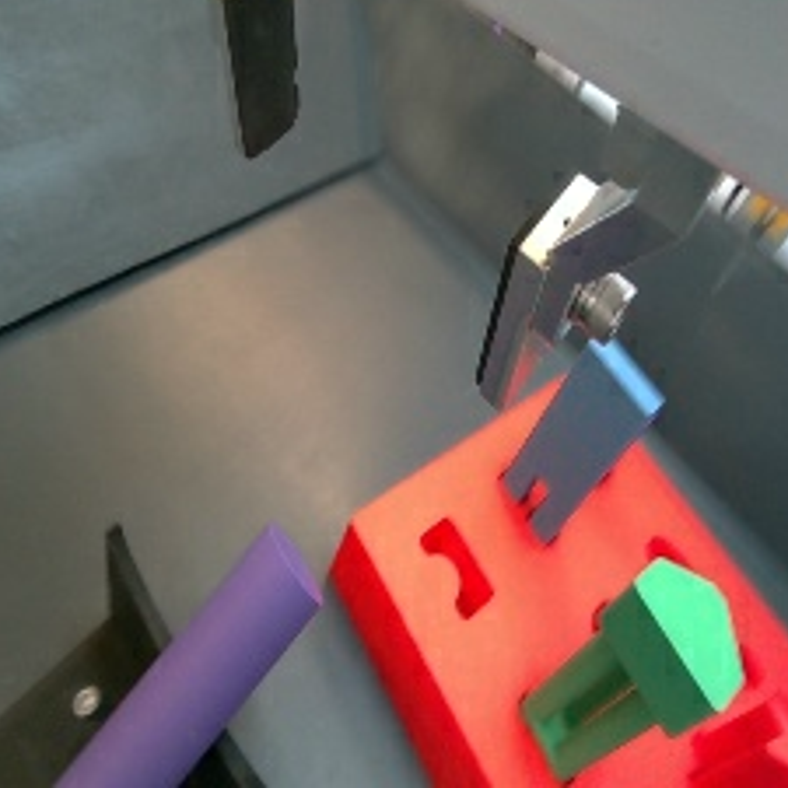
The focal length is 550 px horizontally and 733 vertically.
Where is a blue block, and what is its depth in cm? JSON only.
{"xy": [604, 404], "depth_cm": 28.0}
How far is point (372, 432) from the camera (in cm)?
40.4
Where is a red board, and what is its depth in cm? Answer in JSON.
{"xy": [446, 583], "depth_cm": 29.9}
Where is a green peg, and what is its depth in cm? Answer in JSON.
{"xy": [667, 653], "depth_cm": 19.7}
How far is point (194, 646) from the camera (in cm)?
20.2
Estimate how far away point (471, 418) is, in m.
0.441
